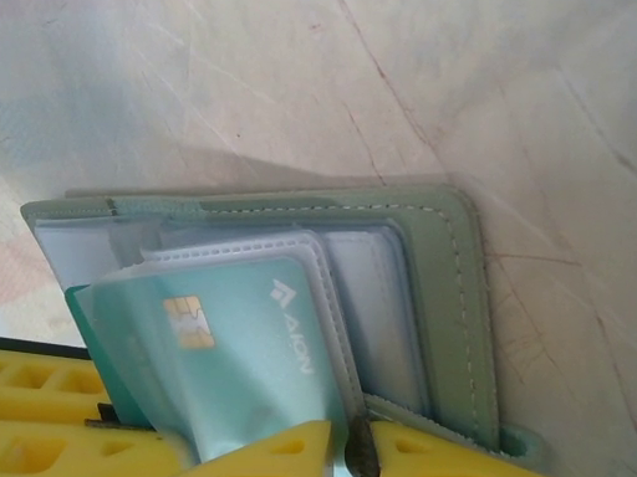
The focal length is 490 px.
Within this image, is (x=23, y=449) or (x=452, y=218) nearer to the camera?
(x=452, y=218)

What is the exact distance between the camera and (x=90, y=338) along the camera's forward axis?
0.348 ft

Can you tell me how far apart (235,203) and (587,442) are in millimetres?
74

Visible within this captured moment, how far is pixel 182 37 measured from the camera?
0.093 metres

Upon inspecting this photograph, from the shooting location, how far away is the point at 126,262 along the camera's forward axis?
5.10 inches

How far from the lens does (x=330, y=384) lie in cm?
8.4

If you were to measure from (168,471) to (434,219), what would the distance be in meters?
0.077

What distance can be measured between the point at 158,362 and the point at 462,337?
65 millimetres

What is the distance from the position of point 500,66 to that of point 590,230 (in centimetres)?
2.3

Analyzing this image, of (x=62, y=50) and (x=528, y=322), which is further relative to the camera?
(x=62, y=50)

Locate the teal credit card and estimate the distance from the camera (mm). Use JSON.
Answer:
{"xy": [244, 336], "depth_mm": 90}

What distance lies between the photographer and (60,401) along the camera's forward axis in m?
0.109

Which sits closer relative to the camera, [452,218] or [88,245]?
[452,218]

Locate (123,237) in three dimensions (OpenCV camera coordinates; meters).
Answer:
(-0.049, 0.000, 0.125)

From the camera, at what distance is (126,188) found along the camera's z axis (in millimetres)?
132

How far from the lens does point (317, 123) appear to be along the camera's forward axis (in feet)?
0.263

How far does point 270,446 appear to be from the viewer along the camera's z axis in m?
0.077

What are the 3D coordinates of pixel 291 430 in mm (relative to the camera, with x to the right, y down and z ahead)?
(-5, 33, 83)
